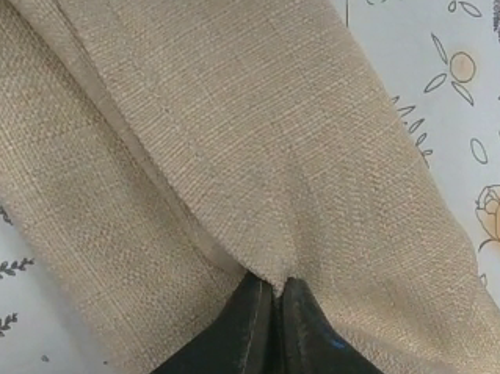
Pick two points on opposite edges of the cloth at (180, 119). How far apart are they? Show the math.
Real size ≈ 8.5 cm
Endpoints: (20, 226), (336, 16)
Size in the image = √((336 − 20)² + (226 − 16)²) = 379 px
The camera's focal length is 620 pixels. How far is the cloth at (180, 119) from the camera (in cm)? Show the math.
Depth = focal length × real size / size in the image = 620 × 8.5 / 379 = 13.9 cm
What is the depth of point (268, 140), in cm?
13.7
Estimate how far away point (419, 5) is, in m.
0.18
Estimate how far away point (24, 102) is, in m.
0.13
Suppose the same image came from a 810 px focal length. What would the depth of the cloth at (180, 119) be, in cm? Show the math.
Depth = focal length × real size / size in the image = 810 × 8.5 / 379 = 18.2 cm
